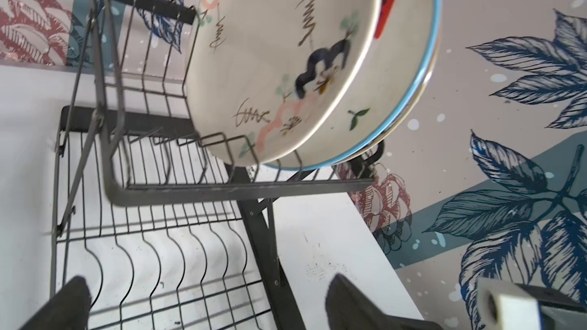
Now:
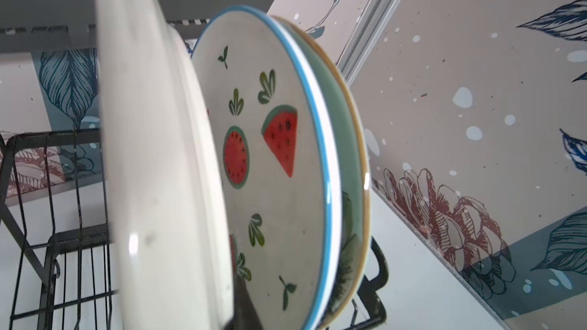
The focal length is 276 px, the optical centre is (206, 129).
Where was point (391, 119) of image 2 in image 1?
hidden
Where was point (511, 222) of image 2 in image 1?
[419, 196]
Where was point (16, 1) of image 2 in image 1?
out of view
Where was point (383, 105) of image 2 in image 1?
hidden
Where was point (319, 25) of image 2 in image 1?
hidden
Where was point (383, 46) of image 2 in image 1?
hidden
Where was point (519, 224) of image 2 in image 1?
[423, 198]
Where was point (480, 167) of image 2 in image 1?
[410, 152]
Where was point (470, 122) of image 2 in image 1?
[413, 115]
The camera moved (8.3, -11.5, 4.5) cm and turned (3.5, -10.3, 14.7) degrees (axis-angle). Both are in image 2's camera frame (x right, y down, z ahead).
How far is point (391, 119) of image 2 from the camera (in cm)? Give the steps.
In image 1: hidden, so can't triangulate
Estimated depth: about 61.7 cm
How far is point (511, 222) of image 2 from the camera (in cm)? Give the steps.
In image 1: (419, 196)
Lens distortion: small
Without the rotation = (419, 196) rotated by (-3.5, 10.3, -14.7) degrees = (531, 153)
Parallax in y = 153 - 222 = -69 px
Pixels from centre = 153 - 129 = 24 px
Depth = (focal length * move down - pixels from centre * move ahead) / parallax = (276 * (-11.5) - 24 * 4.5) / (-69) = (-3174 - 108) / (-69) = -3282 / (-69) = 47.6 cm
